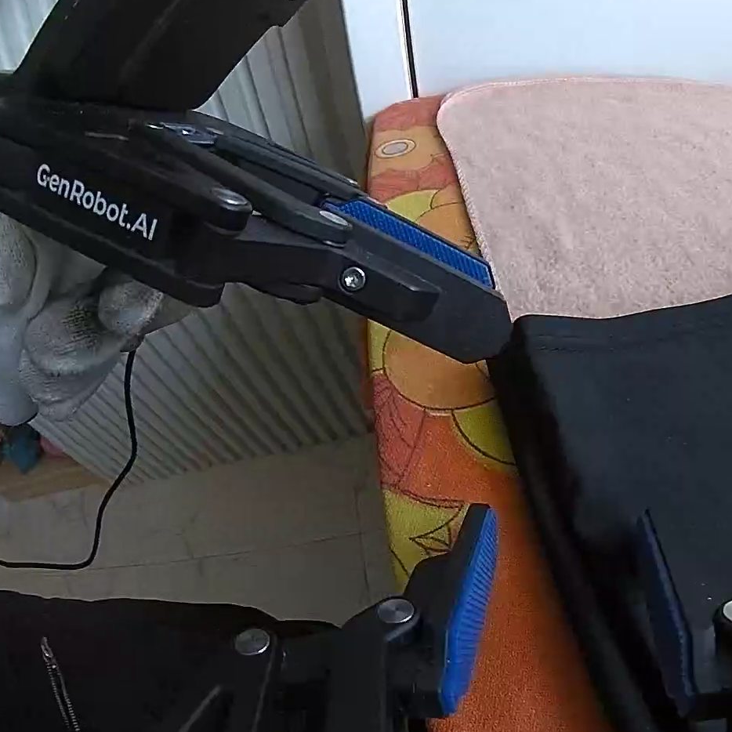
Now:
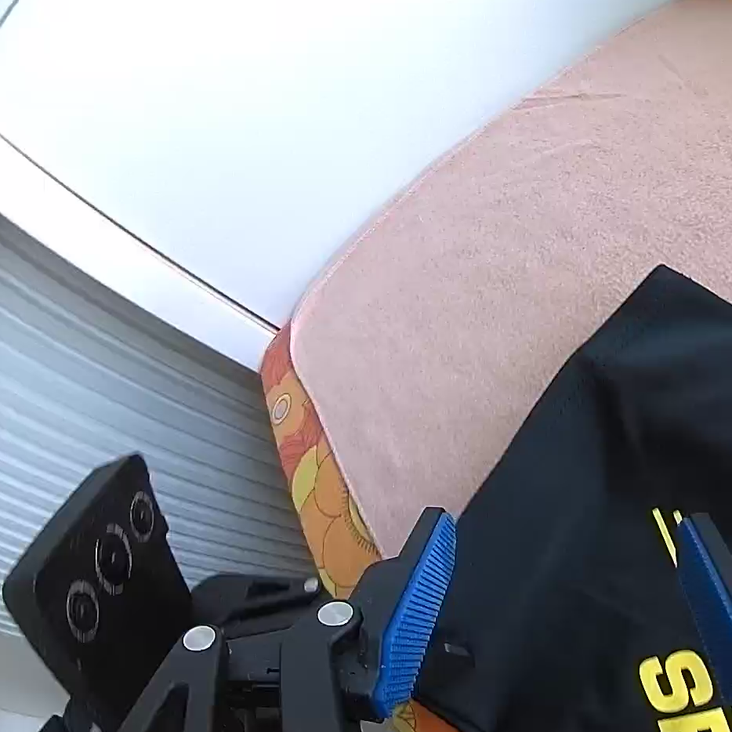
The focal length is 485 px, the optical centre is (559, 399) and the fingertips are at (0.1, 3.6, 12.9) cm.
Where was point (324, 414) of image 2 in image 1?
[467, 171]
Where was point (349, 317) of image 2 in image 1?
[531, 119]
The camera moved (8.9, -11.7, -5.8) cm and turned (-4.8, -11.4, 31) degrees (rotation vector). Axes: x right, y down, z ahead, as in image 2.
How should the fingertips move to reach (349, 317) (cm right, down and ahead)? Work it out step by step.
Same point in image 1: (531, 119)
Lens distortion: too large to triangulate
Estimated depth ≈ 31.5 cm
Right of the camera ≈ -14.8 cm
Down from the camera ≈ -5.8 cm
From the fingertips = (right, down, depth) - fingertips = (-14.8, -5.8, 31.5) - (0.1, 3.6, 12.9) = (-14.9, -9.4, 18.6) cm
Is that point where the fingertips would close? no
